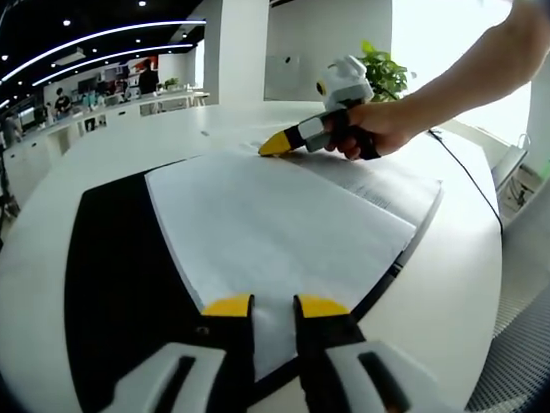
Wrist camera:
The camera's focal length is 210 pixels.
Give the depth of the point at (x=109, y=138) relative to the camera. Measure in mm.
480 mm
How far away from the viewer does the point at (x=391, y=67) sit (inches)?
25.9 in
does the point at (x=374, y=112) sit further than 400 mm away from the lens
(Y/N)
N
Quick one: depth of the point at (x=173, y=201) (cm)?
21.5 cm
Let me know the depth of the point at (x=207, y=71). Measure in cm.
247.3 cm
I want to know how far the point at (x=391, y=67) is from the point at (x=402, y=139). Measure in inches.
28.7 in
